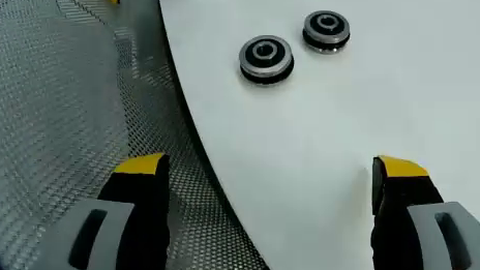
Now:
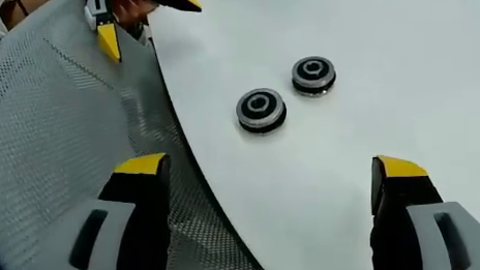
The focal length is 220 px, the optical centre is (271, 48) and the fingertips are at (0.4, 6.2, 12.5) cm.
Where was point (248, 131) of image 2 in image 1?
[250, 80]
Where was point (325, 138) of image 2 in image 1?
[332, 99]
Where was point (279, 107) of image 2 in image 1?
[287, 58]
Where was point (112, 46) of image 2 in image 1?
out of view
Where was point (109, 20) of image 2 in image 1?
out of view
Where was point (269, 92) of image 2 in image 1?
[277, 40]
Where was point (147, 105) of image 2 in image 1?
[142, 46]
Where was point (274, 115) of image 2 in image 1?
[280, 66]
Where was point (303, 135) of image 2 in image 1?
[309, 93]
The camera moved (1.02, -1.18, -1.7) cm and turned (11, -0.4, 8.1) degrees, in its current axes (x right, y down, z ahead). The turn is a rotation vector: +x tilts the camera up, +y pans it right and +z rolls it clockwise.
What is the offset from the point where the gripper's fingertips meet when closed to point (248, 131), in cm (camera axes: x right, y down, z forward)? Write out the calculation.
Match in image 1: (250, 80)
Lens distortion: small
Without the rotation = (250, 80) rotated by (-11, 0.4, -8.1) degrees = (259, 127)
Shift in x = 259 - 248 = 11 px
Pixels from centre = 259 - 271 = -12 px
Depth = (focal length × move right - pixels from centre × move ahead) / shift = (220 × 1.02 - (-12) × (-1.7)) / 11 = (224.4 - 20.4) / 11 = 204 / 11 = 18.5 cm
Right of the camera ≈ -2.0 cm
Down from the camera ≈ 7.4 cm
Offset = (right, down, depth) - fingertips = (-2.0, 7.4, 18.5) - (0.4, 6.2, 12.5) = (-2.4, 1.2, 6.0) cm
Is that point where the fingertips would close? no
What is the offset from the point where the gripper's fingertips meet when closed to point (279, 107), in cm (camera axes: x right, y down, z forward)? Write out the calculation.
Match in image 1: (287, 58)
Lens distortion: small
Without the rotation = (287, 58) rotated by (-11, 0.4, -8.1) degrees = (293, 99)
Shift in x = 293 - 279 = 14 px
Pixels from centre = 293 - 271 = 22 px
Depth = (focal length × move right - pixels from centre × move ahead) / shift = (220 × 1.02 - 22 × (-1.7)) / 14 = (224.4 - (-37.4)) / 14 = 261.8 / 14 = 18.7 cm
Right of the camera = (x - centre x) × depth / focal length = (279 - 271) × 18.7 / 220 = 0.7 cm
Down from the camera = (y - centre y) × depth / focal length = (107 - 48) × 18.7 / 220 = 5.0 cm
Offset = (right, down, depth) - fingertips = (0.7, 5.0, 18.7) - (0.4, 6.2, 12.5) = (0.3, -1.2, 6.2) cm
Is that point where the fingertips would close? no
